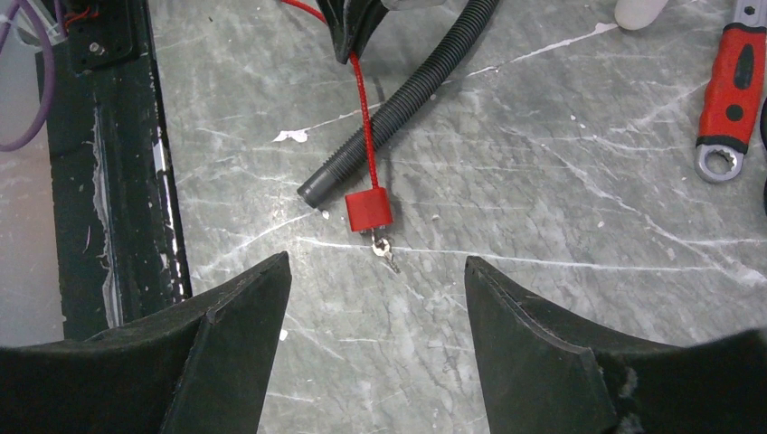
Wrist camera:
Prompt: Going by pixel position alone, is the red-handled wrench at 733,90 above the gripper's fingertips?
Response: Yes.

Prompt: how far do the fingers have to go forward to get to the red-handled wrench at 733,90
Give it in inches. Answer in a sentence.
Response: The gripper's remaining advance to be level with the red-handled wrench at 733,90 is 7.5 in.

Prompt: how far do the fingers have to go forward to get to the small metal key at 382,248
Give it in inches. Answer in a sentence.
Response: The gripper's remaining advance to be level with the small metal key at 382,248 is 4.3 in.

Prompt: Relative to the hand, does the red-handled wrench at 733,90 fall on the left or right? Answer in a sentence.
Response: The red-handled wrench at 733,90 lies to the gripper's right.

